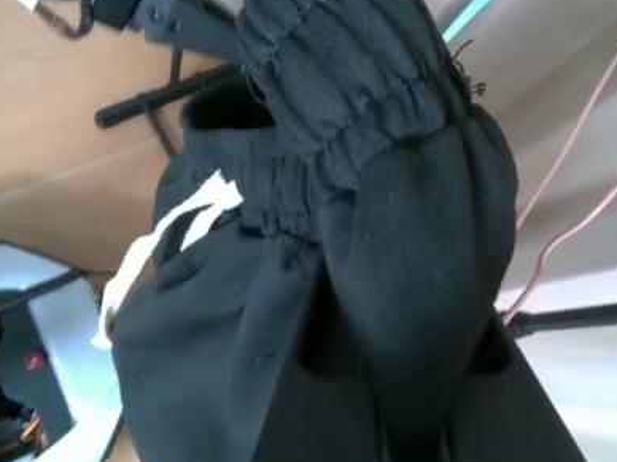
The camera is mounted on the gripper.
Pixel (552,286) has a depth from the camera of 0.753 meters.
Between pixel (48,42) and pixel (91,458), the lens is nearest to pixel (91,458).
Along the camera's viewing axis, pixel (108,213) is 1.227 meters out.
